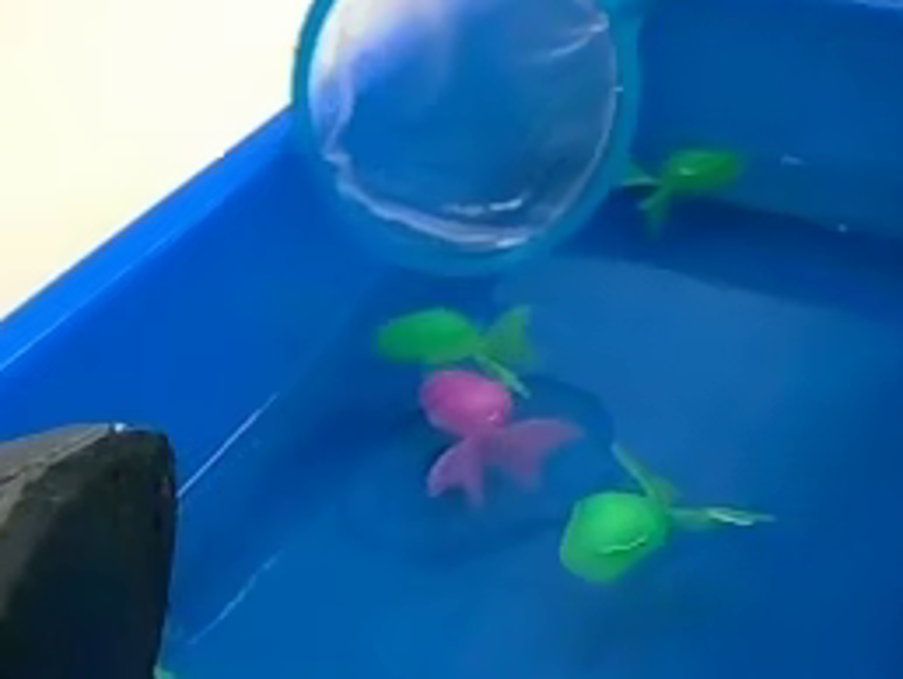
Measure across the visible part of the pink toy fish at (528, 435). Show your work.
True size ≈ 2.7 cm
Edge pixels: (453, 435), (579, 435)
Size in pixels = 579 − 453 = 126 px
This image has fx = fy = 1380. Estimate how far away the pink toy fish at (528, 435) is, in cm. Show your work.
Distance from the camera = focal length × true size ÷ size in pixels = 1380 × 2.7 ÷ 126 = 29.6 cm
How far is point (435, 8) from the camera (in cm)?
27.8
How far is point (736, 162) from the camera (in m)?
0.357
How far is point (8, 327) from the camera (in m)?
0.225
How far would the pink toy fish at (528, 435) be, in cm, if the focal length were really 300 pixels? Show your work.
Distance from the camera = focal length × true size ÷ size in pixels = 300 × 2.7 ÷ 126 = 6.4 cm
